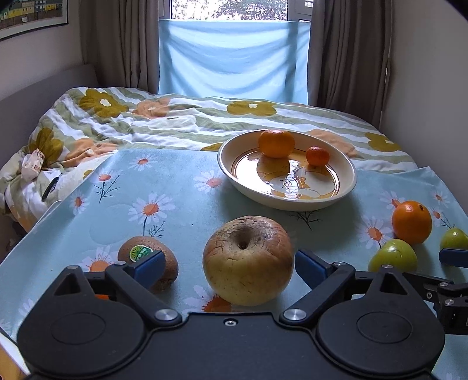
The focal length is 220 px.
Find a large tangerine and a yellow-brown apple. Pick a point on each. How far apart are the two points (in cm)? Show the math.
Large tangerine: pixel (276, 143), depth ~ 31.8 cm
Yellow-brown apple: pixel (249, 260), depth ~ 13.9 cm
Gap in the image plane ~ 14.0 cm
Depth gap = 31.8 - 13.9 = 17.9 cm
Total distance = sqrt(gap in the image plane**2 + depth gap**2) = sqrt(14.0**2 + 17.9**2) = 22.7 cm
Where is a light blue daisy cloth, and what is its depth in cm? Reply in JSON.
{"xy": [164, 187], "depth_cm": 30.2}
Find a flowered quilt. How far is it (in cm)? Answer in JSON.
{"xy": [181, 119], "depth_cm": 97.3}
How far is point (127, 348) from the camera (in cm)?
4.3
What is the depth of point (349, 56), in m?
1.031
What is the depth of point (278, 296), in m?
0.180
